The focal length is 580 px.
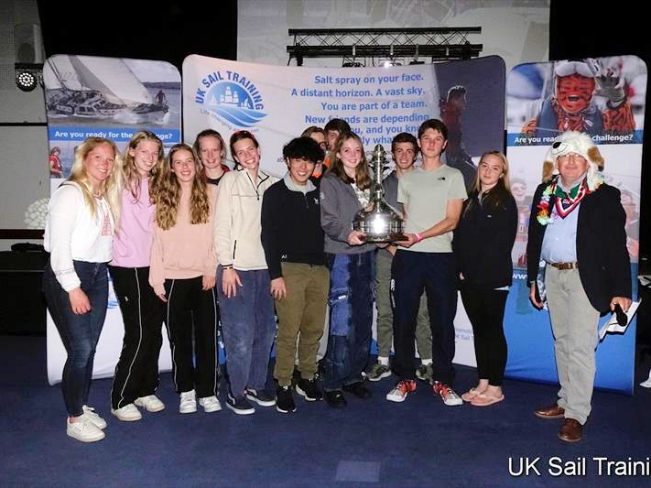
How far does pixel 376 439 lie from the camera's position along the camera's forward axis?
3.01 m

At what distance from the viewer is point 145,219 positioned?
3.21m

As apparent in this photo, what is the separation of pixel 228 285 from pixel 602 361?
2.50 m

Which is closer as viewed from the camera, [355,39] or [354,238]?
[354,238]

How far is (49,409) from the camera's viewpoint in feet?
11.6

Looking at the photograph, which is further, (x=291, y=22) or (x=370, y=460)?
(x=291, y=22)

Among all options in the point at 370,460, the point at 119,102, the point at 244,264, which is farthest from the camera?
the point at 119,102

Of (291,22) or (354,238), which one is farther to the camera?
(291,22)

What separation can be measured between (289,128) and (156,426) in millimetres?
2389

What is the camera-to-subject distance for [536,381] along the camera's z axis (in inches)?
159

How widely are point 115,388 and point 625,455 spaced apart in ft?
8.83

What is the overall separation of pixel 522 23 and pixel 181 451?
6.78 metres

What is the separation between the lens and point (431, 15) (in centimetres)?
751

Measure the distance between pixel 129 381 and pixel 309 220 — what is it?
54.0 inches

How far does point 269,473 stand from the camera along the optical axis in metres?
2.63

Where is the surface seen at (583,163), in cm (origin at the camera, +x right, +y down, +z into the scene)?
(133, -42, 303)

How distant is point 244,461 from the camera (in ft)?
9.02

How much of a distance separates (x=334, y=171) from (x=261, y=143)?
50.9 inches

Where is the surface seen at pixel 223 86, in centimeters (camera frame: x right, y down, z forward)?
(-76, -118, 436)

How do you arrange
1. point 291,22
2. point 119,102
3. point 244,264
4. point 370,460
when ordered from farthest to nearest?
point 291,22, point 119,102, point 244,264, point 370,460

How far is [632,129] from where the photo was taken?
3.61m

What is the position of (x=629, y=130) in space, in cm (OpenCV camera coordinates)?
(188, -70, 362)

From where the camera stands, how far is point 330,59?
814 centimetres
